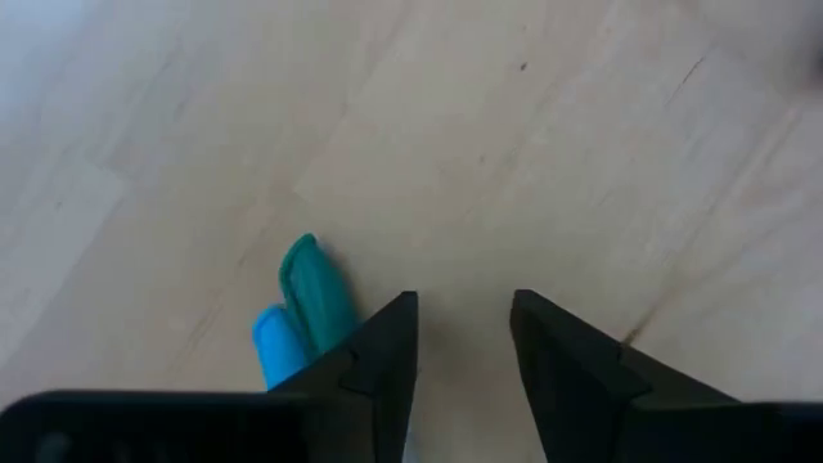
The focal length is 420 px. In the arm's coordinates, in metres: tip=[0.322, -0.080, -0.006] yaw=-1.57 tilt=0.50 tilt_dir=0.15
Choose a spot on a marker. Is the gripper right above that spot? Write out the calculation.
Marker: at (306, 302)
Spot straight below the gripper: (453, 308)
Error right in the image: about -0.039 m
Error up in the image: about 0.002 m
Image right, in the arm's axes = (cos(yaw), sin(yaw)) = (cos(-1.57), sin(-1.57)) = (0.001, -1.000)
Image up, in the arm's axes = (-sin(yaw), cos(yaw)) = (1.000, 0.001)
Move = error right * image right + error up * image up = -0.039 * (0.001, -1.000) + 0.002 * (1.000, 0.001) = (0.002, 0.039) m
Goal = tip + move = (0.322, -0.080) + (0.002, 0.039) = (0.324, -0.041) m
Distance to move = sqrt(0.002^2 + 0.039^2) = 0.039 m
Lined up (within 0.02 m)? 0.039 >= 0.02, so no
